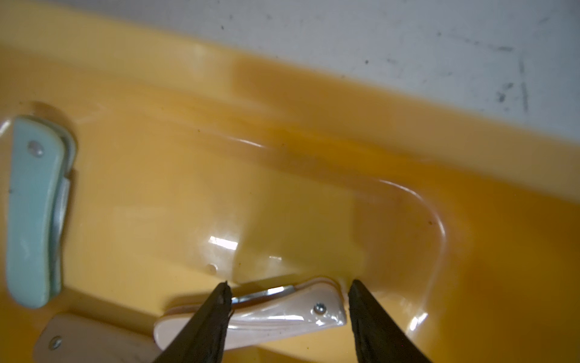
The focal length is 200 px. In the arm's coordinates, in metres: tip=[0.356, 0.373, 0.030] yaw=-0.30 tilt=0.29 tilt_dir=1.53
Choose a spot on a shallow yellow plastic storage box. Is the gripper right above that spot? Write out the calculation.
Shallow yellow plastic storage box: at (351, 180)
Spot straight below the gripper: (288, 288)
Offset right in the picture ≈ 0.027 m
Offset up in the picture ≈ 0.050 m
Picture right, in the arm's axes = (cos(yaw), sin(yaw)) = (cos(-0.30), sin(-0.30)) = (0.955, -0.296)
Picture up, in the arm's axes = (-sin(yaw), cos(yaw)) = (0.296, 0.955)
Move = offset right × picture right + offset up × picture up = 0.027 × (0.955, -0.296) + 0.050 × (0.296, 0.955) = (0.041, 0.040) m
Goal = tip + move = (0.356, 0.373) + (0.041, 0.040) = (0.397, 0.413) m
Length of the move = √(0.041² + 0.040²) = 0.057 m
Lined up (within 0.02 m)? 0.057 ≥ 0.02, so no
